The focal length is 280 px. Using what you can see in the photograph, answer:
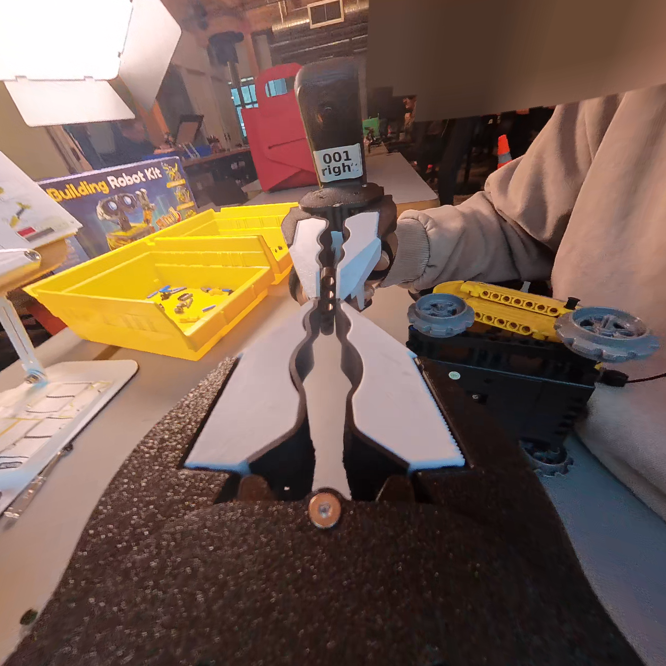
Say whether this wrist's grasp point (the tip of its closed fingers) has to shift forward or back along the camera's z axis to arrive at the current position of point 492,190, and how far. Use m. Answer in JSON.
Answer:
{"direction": "forward", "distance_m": 0.197}

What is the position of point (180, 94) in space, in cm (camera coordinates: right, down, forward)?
(-221.1, -346.7, 406.2)

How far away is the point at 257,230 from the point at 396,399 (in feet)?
2.318

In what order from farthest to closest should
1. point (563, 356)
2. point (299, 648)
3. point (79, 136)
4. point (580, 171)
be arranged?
point (79, 136) > point (580, 171) > point (563, 356) > point (299, 648)

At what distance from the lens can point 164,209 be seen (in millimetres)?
616

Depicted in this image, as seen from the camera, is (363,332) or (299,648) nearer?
(299,648)

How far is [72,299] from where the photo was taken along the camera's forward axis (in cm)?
37.1

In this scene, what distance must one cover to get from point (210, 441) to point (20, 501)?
33.0 centimetres

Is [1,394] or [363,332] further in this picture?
[1,394]

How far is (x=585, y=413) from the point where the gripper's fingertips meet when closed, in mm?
198

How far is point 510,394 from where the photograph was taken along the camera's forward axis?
0.179 meters

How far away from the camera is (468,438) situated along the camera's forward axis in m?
0.070

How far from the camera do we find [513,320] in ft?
0.645

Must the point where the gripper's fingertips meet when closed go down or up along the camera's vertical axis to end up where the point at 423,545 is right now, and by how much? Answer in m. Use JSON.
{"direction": "down", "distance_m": 0.051}

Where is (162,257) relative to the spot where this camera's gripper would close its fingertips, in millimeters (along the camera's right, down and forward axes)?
(-343, -137, 410)

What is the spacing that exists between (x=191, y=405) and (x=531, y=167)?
1.260 feet

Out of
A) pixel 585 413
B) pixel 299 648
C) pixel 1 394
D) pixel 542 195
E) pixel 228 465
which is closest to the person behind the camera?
pixel 299 648

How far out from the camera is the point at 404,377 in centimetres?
8.8

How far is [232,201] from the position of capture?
3.379ft

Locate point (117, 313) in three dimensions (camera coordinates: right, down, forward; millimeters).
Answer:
(-276, -25, 358)

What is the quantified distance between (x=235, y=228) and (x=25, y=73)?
40.0 centimetres

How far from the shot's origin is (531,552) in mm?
50

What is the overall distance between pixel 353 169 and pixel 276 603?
27.6 cm

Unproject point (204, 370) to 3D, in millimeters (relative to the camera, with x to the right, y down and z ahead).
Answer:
(-168, 50, 365)

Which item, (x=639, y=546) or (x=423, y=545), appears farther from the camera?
(x=639, y=546)

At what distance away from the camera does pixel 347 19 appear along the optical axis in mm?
4853

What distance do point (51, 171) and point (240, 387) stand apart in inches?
110.72
